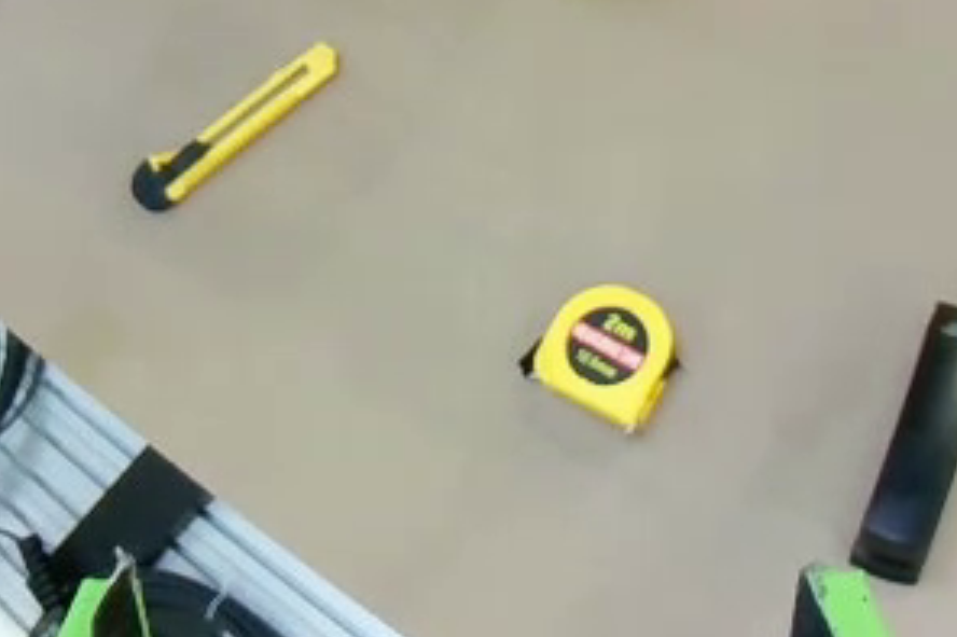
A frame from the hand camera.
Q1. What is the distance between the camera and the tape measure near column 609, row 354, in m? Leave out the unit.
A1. 0.534

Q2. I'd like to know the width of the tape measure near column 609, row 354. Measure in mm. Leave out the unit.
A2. 61

